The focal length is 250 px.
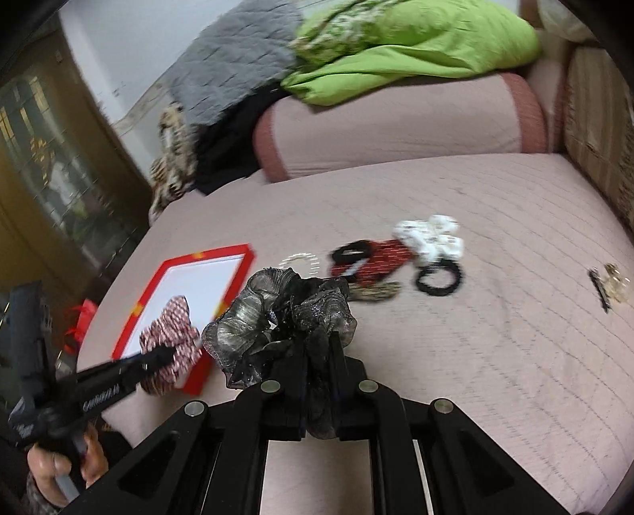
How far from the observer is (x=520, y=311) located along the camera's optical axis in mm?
192

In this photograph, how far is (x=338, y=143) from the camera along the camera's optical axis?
1.800 feet

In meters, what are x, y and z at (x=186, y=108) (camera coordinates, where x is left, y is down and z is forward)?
(0.445, -0.527, 0.645)

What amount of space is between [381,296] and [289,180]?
0.479 metres

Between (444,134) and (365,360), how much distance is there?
50.2 cm

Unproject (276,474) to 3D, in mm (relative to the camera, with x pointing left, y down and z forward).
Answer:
(39, 205, 163)

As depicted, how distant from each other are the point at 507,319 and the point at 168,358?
33.1 centimetres

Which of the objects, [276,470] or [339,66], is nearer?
[276,470]

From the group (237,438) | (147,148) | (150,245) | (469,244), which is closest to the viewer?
(237,438)

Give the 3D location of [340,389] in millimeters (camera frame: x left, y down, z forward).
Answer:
(-8, 45, 75)

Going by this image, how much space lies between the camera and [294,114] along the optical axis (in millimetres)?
559

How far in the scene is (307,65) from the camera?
52.4 cm

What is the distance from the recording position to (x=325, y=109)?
51.8 cm

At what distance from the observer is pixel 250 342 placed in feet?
0.397

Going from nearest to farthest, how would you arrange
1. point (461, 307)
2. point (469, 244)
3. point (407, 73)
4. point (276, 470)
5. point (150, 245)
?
1. point (276, 470)
2. point (461, 307)
3. point (469, 244)
4. point (407, 73)
5. point (150, 245)

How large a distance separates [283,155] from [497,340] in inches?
24.18

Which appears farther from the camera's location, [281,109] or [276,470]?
[281,109]

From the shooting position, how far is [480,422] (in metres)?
0.141

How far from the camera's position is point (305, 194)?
1.710 feet

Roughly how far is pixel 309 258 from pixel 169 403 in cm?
30.3

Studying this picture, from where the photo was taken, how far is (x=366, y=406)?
0.067m

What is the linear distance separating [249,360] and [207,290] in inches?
12.39

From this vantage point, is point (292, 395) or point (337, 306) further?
point (337, 306)
